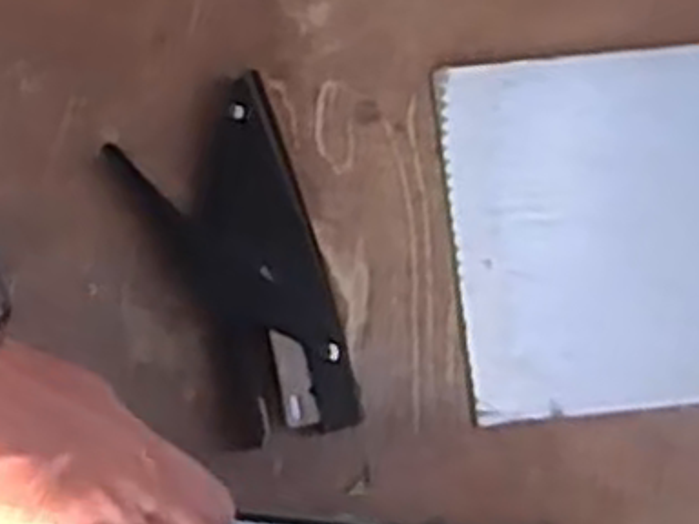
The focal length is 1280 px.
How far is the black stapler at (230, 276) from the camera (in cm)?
54.7
